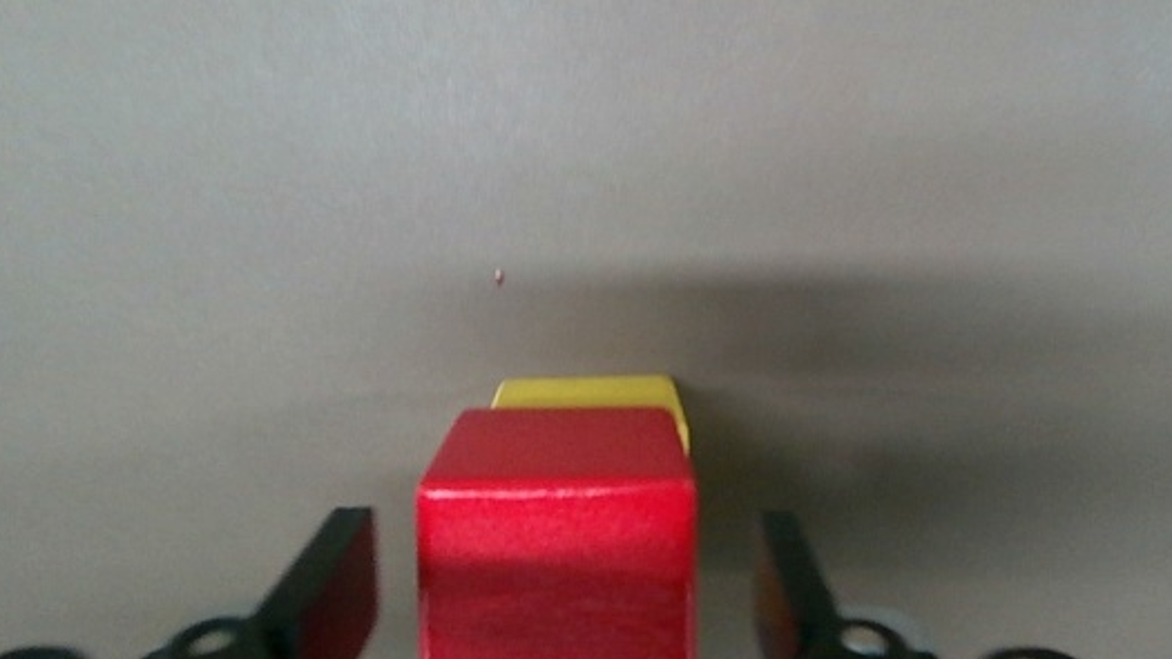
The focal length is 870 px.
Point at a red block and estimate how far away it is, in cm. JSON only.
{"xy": [554, 512], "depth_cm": 14.7}
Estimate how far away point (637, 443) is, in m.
0.172
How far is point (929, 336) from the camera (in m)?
0.248
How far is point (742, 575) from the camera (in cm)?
25.3
